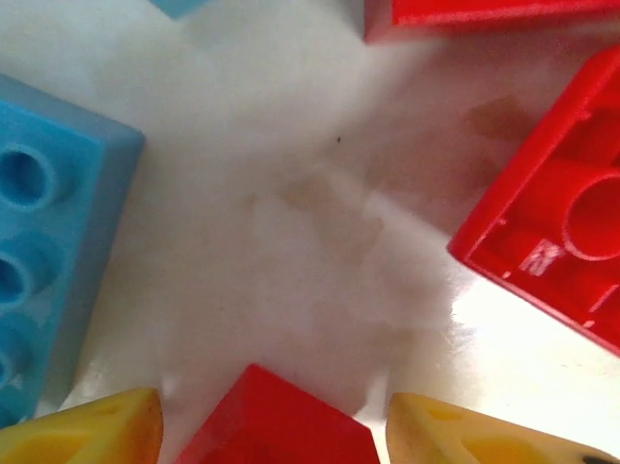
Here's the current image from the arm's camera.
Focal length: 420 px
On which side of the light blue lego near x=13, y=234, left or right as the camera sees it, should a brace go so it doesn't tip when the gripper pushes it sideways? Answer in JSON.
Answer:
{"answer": "left"}
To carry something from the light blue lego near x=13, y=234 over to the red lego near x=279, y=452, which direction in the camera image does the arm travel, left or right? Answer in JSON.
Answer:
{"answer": "right"}
